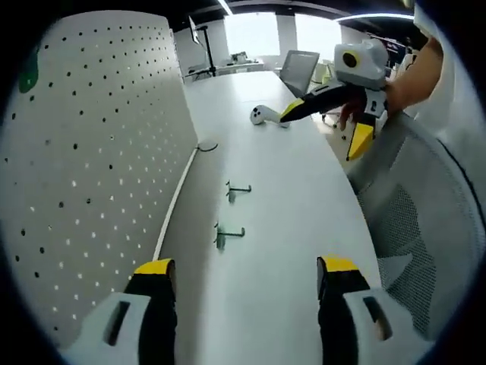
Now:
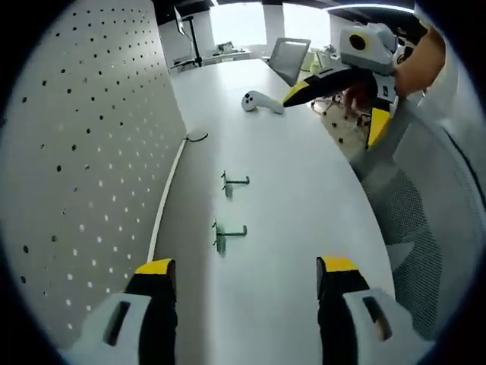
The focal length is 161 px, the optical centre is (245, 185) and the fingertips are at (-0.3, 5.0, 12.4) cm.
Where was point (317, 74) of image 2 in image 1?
[313, 91]
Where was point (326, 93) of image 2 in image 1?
[322, 109]
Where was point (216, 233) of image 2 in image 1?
[217, 233]
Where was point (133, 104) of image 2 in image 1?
[141, 109]
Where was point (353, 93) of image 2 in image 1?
[350, 108]
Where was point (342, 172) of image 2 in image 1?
[340, 185]
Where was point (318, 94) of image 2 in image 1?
[314, 110]
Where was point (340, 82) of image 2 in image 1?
[336, 98]
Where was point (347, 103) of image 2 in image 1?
[342, 119]
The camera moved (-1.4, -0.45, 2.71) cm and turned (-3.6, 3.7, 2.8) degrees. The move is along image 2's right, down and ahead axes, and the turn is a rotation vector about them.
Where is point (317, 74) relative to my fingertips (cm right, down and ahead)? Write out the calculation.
Same point in image 1: (313, 91)
Lens distortion: too large to triangulate
Estimated depth ≈ 16.9 cm
Right of the camera ≈ 10.2 cm
Down from the camera ≈ -15.7 cm
From the fingertips = (right, down, depth) - fingertips = (10.2, -15.7, 16.9) - (-0.3, 5.0, 12.4) = (10.5, -20.7, 4.5) cm
Would the fingertips close on that exact spot? no
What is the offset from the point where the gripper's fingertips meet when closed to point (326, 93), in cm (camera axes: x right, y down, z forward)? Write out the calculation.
Same point in image 1: (322, 109)
Lens distortion: too large to triangulate
Estimated depth ≈ 17.4 cm
Right of the camera ≈ 11.1 cm
Down from the camera ≈ -12.6 cm
From the fingertips = (right, down, depth) - fingertips = (11.1, -12.6, 17.4) - (-0.3, 5.0, 12.4) = (11.4, -17.6, 5.0) cm
Would the fingertips close on that exact spot? no
